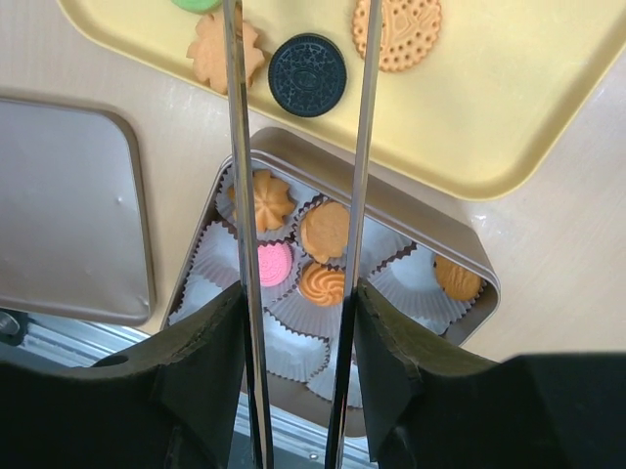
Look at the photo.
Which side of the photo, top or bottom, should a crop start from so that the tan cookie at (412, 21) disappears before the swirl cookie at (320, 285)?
top
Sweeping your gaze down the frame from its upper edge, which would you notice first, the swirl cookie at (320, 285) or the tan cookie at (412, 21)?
the tan cookie
